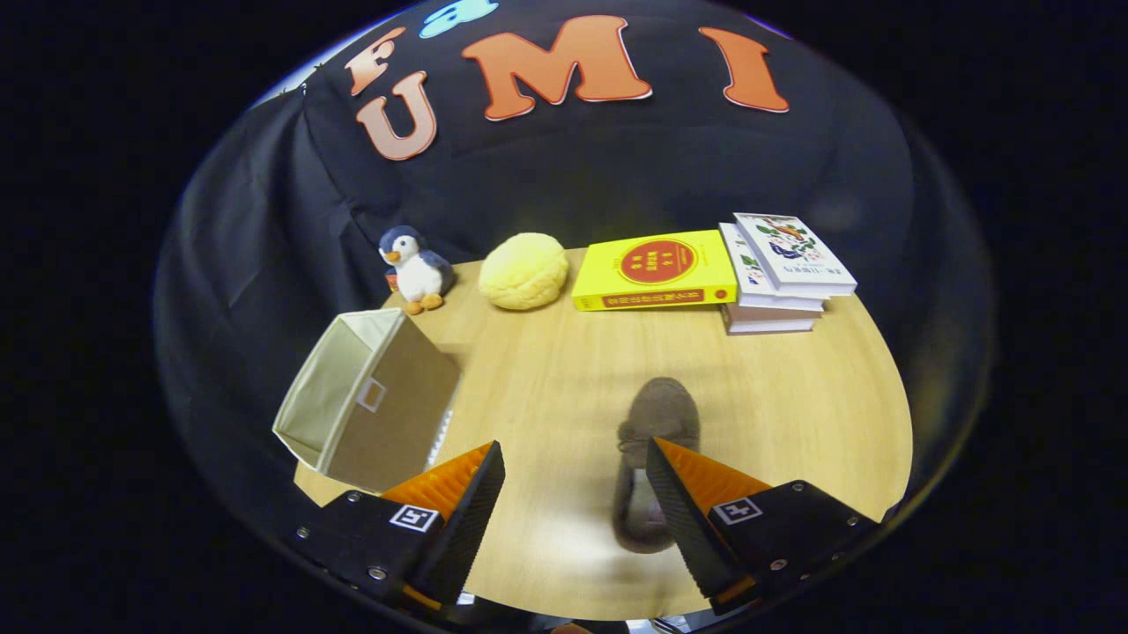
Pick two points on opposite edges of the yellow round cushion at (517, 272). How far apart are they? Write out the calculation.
Physical size ≈ 15.7 cm
Edge pixels: (479, 272), (568, 272)
Size in pixels = 568 - 479 = 89 px
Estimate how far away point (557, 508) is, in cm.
27.3
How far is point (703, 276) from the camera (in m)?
0.384
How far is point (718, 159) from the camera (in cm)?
43.1
